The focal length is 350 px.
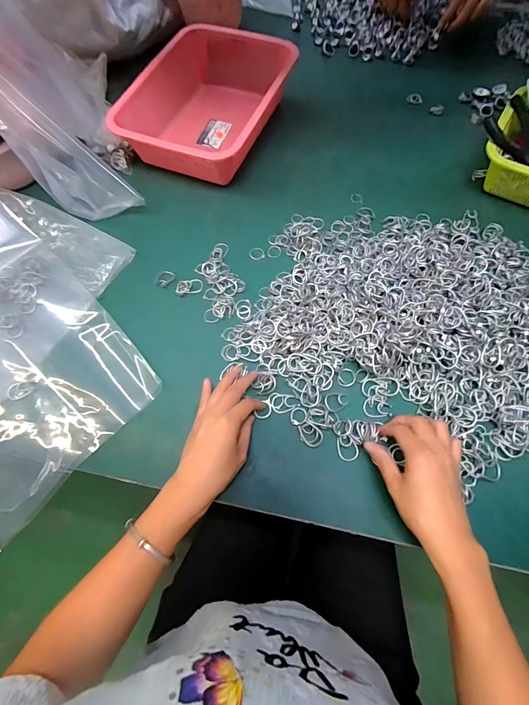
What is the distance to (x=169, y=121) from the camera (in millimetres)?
626

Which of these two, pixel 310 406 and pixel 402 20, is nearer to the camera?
pixel 310 406

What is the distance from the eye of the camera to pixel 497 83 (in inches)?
25.94

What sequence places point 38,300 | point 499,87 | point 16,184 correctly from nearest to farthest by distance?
1. point 38,300
2. point 16,184
3. point 499,87

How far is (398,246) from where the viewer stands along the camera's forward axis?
499mm

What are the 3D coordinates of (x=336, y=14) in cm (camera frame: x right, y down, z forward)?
(15.2, -71.8, 74.4)

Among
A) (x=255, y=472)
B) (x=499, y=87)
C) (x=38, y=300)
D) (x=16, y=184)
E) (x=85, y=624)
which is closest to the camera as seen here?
(x=85, y=624)

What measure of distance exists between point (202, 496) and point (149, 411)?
5.54 inches

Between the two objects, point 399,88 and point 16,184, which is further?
point 399,88

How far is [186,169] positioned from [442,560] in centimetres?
60.2

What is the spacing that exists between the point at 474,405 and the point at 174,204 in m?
0.52

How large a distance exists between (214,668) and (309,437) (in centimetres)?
22.9

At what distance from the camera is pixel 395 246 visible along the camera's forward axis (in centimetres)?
50.0

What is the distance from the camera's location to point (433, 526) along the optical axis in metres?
0.31

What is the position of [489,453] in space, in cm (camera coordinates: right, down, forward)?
(25.0, 11.2, 38.9)

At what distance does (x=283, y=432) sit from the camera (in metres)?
0.41

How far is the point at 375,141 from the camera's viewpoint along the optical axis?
61.6 centimetres

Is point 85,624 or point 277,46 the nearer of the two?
point 85,624

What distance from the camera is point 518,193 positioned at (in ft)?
1.77

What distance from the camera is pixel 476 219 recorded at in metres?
0.53

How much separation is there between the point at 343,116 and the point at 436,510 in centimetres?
66.6

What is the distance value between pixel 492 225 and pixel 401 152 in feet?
0.67

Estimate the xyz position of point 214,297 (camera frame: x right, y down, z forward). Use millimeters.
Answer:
(-70, -78, 492)
